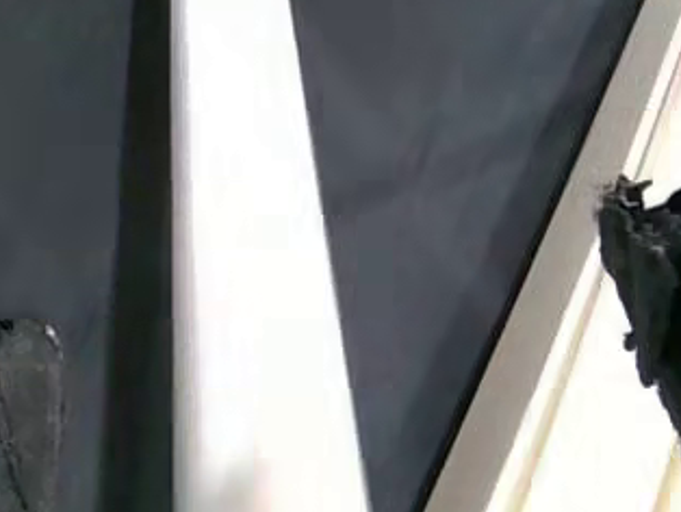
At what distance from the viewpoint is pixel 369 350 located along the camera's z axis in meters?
0.212

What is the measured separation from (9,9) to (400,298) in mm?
120

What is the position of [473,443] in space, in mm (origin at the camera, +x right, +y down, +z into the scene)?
(29, 42, 204)

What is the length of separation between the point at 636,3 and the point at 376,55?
0.107 metres

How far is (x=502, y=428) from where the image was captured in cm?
19.8

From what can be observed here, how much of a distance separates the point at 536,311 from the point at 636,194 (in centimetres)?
11.0

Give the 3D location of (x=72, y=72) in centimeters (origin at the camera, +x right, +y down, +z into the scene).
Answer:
(-6.5, -4.5, 20.7)

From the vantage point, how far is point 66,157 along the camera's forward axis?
198 mm

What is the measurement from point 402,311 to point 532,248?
0.047 m

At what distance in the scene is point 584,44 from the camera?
0.281 metres

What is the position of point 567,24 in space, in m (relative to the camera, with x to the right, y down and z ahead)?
(0.071, -0.073, 0.281)

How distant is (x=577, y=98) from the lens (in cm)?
27.1

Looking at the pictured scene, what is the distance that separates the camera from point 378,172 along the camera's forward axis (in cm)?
23.1

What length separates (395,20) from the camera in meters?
0.253

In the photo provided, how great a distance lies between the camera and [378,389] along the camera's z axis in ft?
0.687

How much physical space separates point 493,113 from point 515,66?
2.1 cm

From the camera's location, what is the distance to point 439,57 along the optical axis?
0.255 meters

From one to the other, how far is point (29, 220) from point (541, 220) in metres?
0.137
